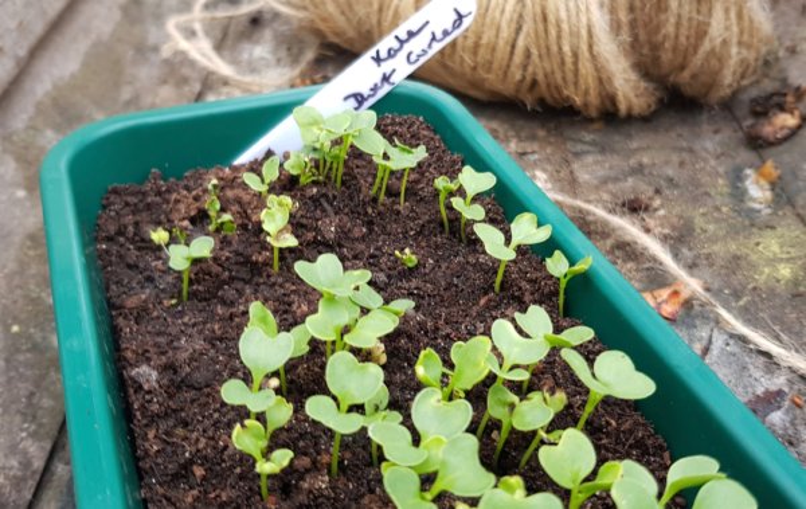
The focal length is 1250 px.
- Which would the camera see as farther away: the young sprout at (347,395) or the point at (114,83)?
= point at (114,83)
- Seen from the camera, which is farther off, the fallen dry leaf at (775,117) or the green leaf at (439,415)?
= fallen dry leaf
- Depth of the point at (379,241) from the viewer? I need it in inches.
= 17.1
